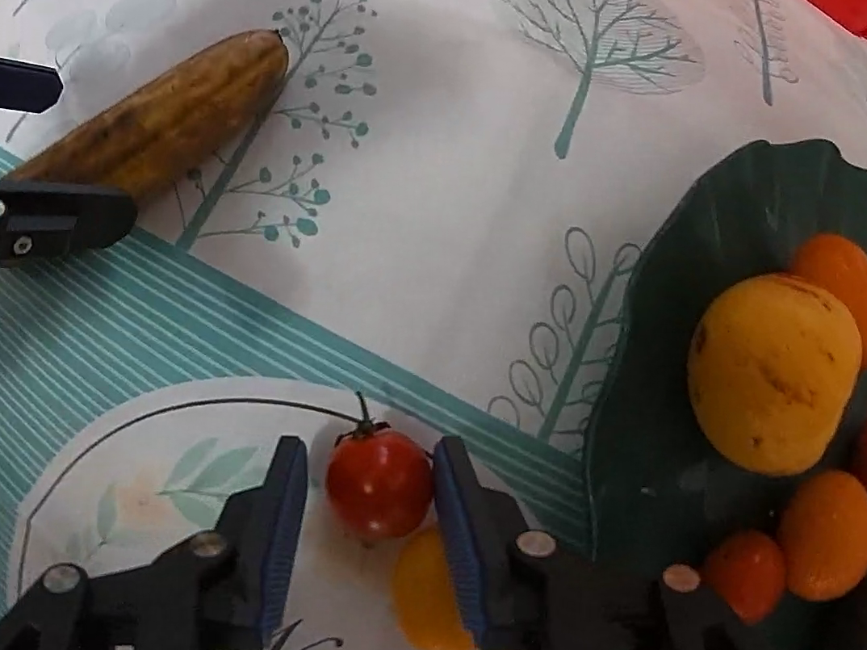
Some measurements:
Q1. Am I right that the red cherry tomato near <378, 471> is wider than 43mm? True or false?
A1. False

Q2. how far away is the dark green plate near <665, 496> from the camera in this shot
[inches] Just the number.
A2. 4.4

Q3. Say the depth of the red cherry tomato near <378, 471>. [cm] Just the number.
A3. 11.3

